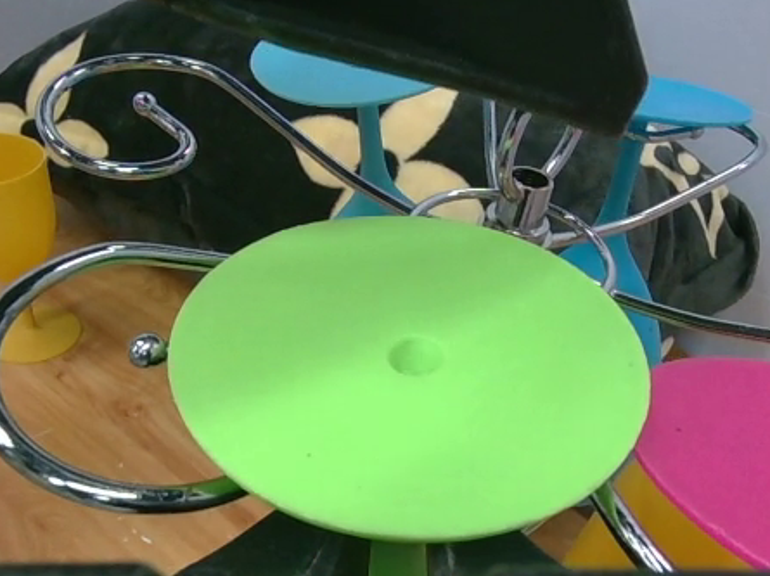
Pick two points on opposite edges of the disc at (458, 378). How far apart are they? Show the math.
Physical size ≈ 7.1 cm
Edge pixels: (170, 378), (648, 378)
Size in pixels = 648 − 170 = 478 px
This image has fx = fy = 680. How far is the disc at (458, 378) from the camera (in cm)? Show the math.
Depth = focal length × physical size ÷ size in pixels = 680 × 7.1 ÷ 478 = 10.1 cm
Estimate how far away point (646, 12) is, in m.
0.579
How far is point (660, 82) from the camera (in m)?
0.259
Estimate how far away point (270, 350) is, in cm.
10.3
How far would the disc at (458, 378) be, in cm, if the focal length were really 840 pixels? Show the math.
Depth = focal length × physical size ÷ size in pixels = 840 × 7.1 ÷ 478 = 12.5 cm
